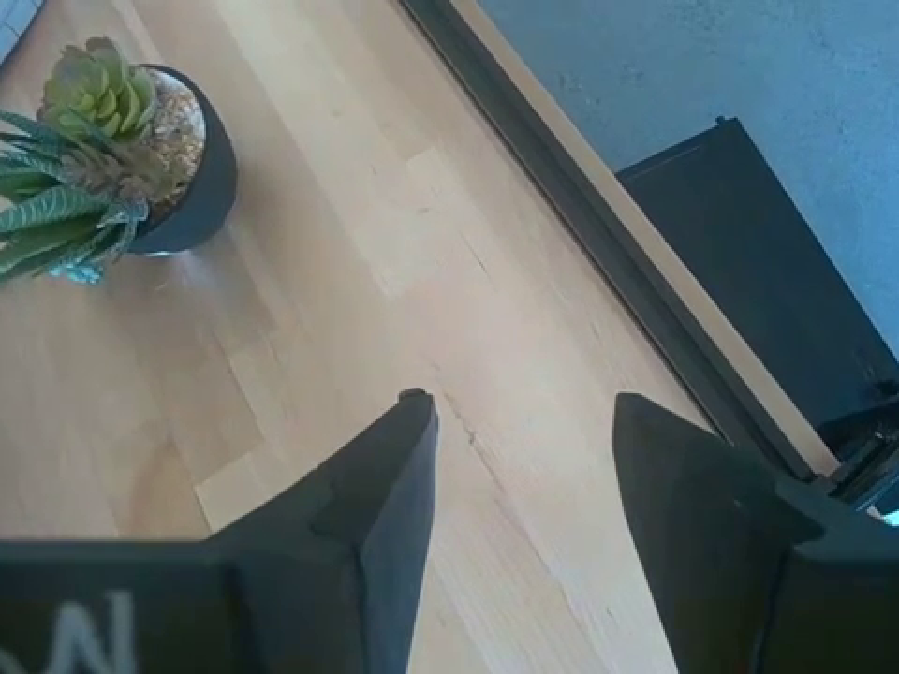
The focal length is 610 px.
### Looking at the image, is the potted plant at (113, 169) situated on the gripper's left or right?
left

### Looking down the gripper's axis, how far ahead of the tips is the potted plant?
18.5 cm

### How far above or below the gripper's pointing line is the potted plant in the wrist camera image?
up: 3.0 cm

